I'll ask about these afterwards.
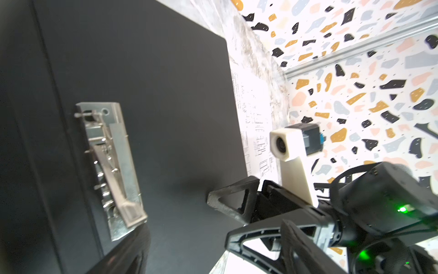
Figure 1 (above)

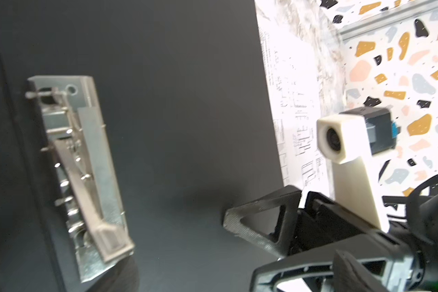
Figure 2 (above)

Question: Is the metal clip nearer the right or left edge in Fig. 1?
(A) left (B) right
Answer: A

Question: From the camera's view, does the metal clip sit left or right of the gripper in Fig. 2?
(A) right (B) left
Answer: B

